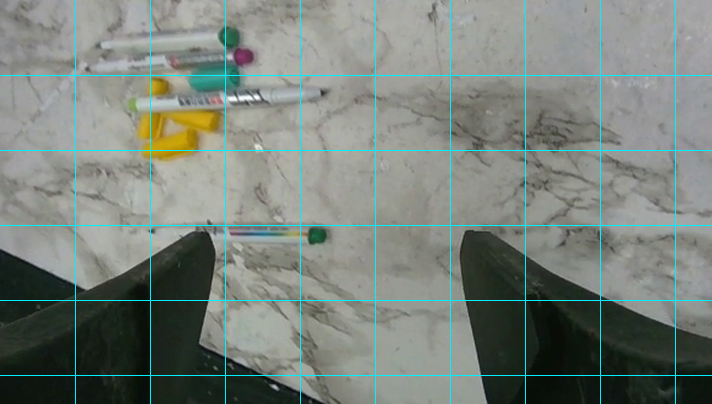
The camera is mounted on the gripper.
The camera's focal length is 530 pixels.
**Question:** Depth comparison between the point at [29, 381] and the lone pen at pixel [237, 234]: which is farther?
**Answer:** It would be the lone pen at pixel [237, 234].

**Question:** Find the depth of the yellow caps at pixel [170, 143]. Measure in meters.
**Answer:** The yellow caps at pixel [170, 143] sits about 0.339 metres away.

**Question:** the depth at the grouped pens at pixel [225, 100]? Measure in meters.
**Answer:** Its depth is about 0.310 metres.

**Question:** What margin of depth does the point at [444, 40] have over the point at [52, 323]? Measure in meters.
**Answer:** The point at [444, 40] is 0.183 metres farther back.

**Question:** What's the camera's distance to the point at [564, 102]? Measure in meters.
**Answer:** Estimated at 0.252 metres.

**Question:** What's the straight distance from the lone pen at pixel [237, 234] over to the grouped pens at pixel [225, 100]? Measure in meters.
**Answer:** Somewhere around 0.084 metres.

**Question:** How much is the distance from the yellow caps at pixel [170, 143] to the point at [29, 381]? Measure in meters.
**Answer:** 0.290 metres or so.

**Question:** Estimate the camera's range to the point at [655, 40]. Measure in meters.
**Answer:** Maybe 0.231 metres.

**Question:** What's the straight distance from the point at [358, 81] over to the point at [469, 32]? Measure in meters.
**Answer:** I get 0.065 metres.

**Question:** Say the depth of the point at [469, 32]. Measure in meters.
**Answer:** It's about 0.262 metres away.

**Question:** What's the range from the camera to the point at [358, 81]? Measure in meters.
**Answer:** It's about 0.290 metres away.

